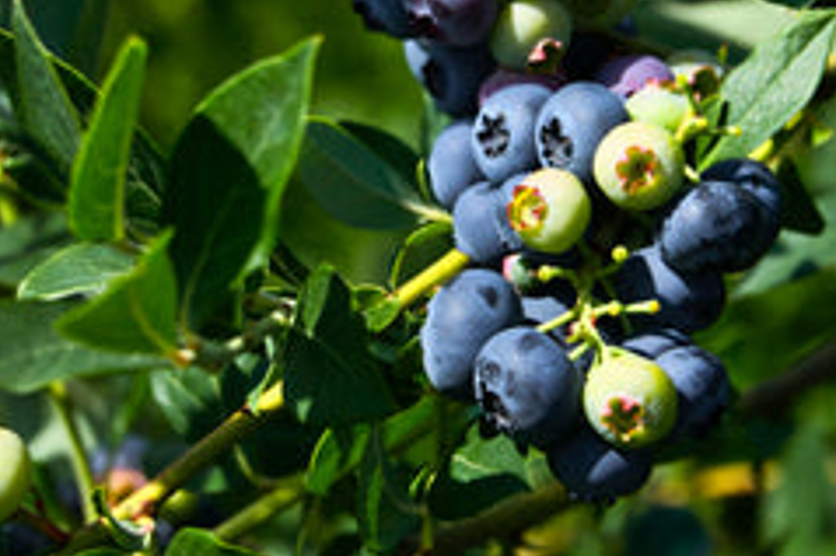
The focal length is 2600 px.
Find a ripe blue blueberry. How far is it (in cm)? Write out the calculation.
Pixel: (466, 326)
Edges: (431, 386), (494, 274)
Size in pixels = √((494 - 431)² + (386 - 274)²) = 129 px
True size ≈ 1.6 cm
Distance from the camera = focal length · true size / size in pixels = 2600 · 1.6 / 129 = 32.2 cm
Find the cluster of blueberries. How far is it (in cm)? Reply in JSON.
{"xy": [557, 152], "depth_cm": 33.6}
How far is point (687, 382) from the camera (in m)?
0.332
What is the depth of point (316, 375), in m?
0.325
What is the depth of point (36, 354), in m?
0.321
